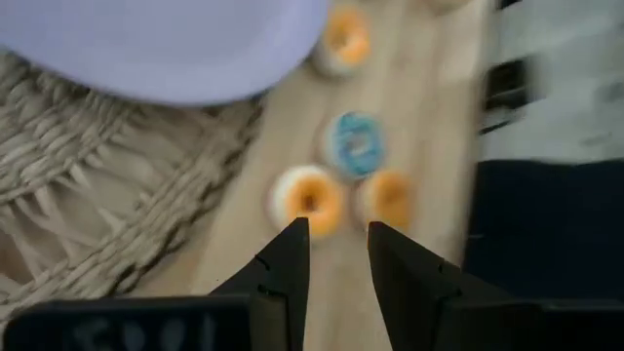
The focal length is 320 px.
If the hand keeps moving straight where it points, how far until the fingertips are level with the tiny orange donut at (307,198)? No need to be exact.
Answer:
88 mm
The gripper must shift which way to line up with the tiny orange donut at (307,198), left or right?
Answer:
left
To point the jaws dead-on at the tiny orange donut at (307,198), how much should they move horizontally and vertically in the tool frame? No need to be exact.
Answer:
15 mm to the left, 24 mm down
